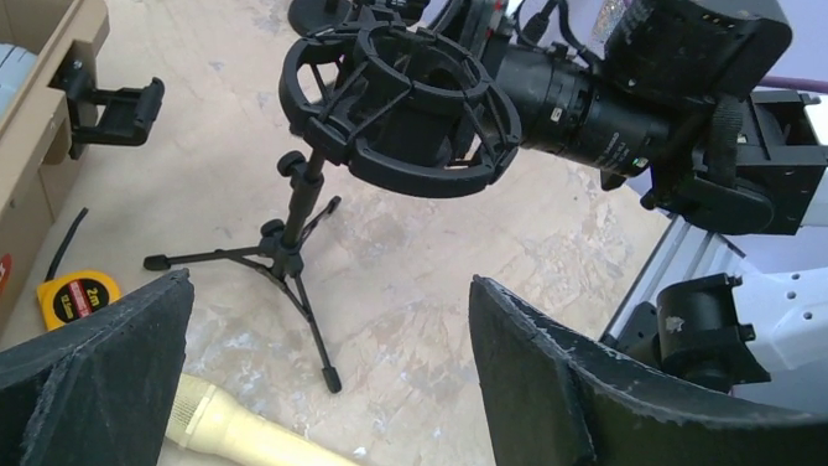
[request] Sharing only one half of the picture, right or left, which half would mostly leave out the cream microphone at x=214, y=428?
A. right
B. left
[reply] A. right
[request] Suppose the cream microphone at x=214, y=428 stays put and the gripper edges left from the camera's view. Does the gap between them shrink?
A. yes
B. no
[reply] A. yes
